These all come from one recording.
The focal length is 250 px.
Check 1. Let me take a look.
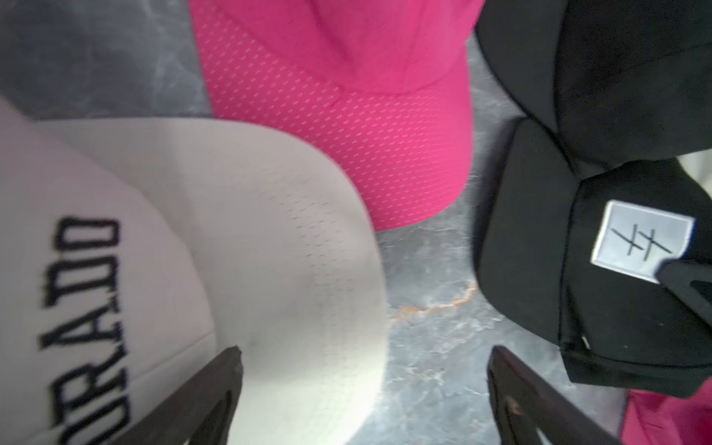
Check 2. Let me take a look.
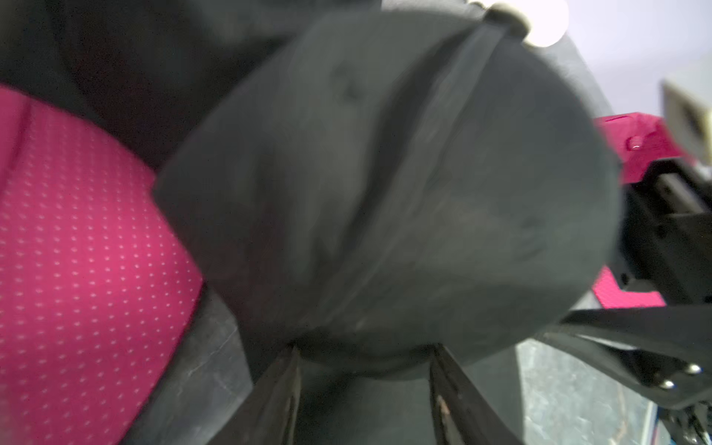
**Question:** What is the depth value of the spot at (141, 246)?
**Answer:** 0.110 m

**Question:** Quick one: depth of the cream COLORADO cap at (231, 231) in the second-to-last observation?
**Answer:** 0.108 m

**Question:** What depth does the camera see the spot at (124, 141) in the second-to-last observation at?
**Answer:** 0.097 m

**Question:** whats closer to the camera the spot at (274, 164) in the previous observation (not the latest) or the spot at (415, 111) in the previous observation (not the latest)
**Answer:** The spot at (274, 164) in the previous observation (not the latest)

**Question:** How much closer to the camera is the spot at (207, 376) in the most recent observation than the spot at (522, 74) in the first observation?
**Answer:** 0.092 m

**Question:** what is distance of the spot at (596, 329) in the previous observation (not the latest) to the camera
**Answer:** 0.194 m

